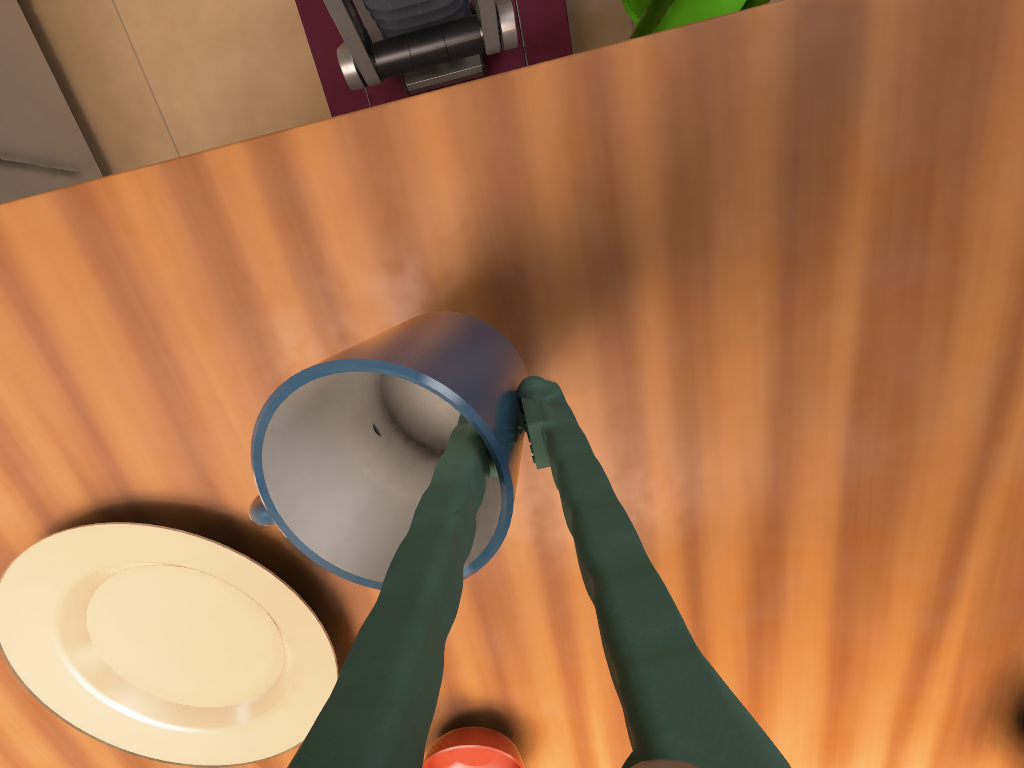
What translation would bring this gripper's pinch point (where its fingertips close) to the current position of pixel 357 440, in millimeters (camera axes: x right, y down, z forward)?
(-76, 16, 21)

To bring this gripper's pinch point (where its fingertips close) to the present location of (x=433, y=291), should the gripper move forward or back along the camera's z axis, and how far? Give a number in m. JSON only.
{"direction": "forward", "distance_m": 0.082}

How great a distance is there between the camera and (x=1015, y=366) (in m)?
0.270

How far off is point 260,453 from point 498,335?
110mm

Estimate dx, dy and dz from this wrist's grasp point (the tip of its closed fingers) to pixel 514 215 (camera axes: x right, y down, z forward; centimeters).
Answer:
(0.0, -11.2, 6.7)

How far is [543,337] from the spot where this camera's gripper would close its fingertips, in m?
0.102

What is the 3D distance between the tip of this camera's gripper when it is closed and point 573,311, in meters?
0.110

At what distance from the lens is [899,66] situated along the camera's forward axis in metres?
0.216

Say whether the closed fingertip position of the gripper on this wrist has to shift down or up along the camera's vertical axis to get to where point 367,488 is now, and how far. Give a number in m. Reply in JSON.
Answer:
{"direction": "down", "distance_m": 0.037}

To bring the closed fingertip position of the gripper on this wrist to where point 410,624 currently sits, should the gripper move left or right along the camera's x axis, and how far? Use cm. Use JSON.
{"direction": "left", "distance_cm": 1.9}

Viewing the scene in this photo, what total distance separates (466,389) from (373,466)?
0.096m

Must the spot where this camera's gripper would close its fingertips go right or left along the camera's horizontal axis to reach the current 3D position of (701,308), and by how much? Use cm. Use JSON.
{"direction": "right", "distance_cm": 12.0}

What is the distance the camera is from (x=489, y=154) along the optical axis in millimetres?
230

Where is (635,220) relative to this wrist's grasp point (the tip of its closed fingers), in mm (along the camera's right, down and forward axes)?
(72, -109, 68)

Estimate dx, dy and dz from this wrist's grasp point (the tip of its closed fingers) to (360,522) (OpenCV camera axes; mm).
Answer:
(-65, 47, -4)

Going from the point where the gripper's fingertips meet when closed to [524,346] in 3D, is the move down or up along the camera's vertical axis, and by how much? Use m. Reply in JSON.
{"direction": "up", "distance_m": 0.036}

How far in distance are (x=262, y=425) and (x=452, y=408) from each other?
0.102 metres

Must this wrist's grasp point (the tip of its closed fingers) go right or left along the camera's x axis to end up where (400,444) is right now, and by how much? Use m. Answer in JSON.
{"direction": "left", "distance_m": 0.062}

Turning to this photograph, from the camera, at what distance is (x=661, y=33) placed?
21.2cm

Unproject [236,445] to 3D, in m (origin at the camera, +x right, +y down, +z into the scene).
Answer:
(-0.198, 0.044, 0.290)
